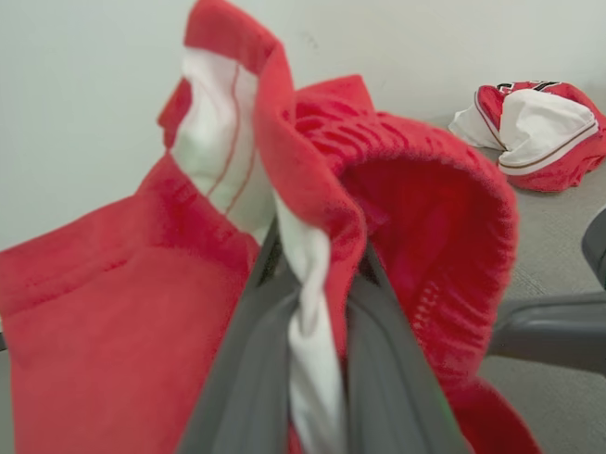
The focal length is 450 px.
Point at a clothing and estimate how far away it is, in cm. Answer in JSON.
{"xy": [533, 120], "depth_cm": 51.7}
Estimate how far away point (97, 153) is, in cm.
59.4
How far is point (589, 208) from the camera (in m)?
0.51
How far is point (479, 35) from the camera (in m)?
0.86
